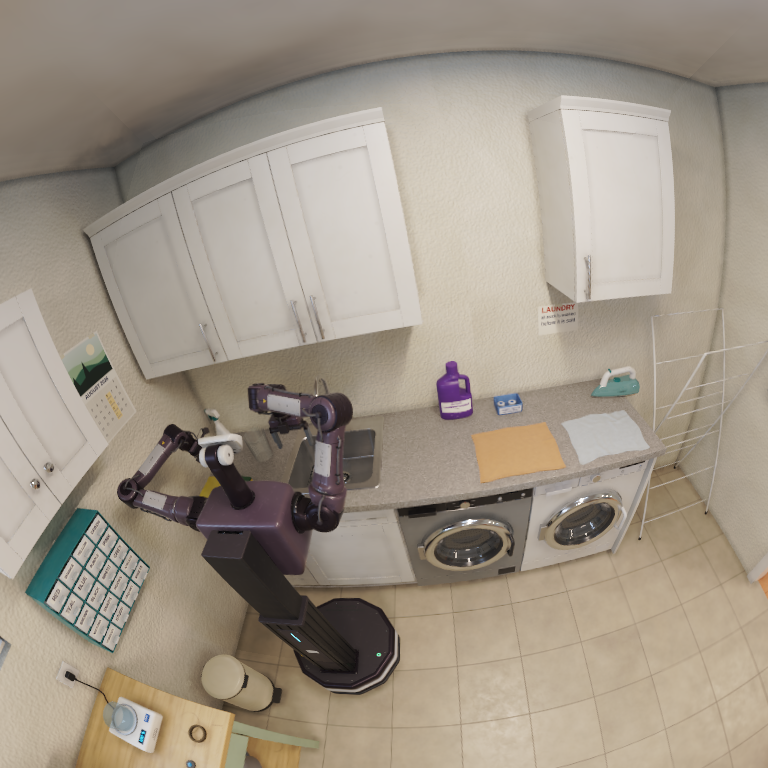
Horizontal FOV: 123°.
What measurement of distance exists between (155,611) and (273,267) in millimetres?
1583

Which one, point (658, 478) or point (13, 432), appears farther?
point (658, 478)

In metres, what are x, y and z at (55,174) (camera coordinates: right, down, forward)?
(-1.371, -0.874, 0.842)

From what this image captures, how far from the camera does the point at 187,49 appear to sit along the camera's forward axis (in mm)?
551

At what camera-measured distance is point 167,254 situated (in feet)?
3.761

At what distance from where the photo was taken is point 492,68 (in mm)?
1007

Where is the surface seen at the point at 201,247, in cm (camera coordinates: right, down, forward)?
(-67.3, -50.4, 113.1)

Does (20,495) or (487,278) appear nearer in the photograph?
(20,495)

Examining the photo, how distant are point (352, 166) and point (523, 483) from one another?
1.297 metres

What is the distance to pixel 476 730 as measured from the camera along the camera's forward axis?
3.475 feet

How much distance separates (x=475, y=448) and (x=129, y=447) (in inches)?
60.93

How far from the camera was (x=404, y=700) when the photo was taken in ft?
4.173

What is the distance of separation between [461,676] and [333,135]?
2.357m

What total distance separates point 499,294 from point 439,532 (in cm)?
111.2

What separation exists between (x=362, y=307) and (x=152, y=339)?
0.951 metres

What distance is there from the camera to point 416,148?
122.1 centimetres

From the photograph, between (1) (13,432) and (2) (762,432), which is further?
(2) (762,432)

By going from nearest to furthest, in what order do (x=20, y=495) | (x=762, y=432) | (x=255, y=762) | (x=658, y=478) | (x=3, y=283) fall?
(x=20, y=495)
(x=3, y=283)
(x=255, y=762)
(x=762, y=432)
(x=658, y=478)

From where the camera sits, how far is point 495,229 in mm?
1381

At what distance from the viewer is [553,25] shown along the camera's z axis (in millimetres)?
676

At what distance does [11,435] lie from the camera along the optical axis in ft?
1.933

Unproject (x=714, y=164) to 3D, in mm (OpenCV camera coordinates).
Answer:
(1753, -1164, 1037)

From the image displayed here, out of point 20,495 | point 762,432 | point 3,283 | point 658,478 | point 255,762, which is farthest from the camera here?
point 658,478
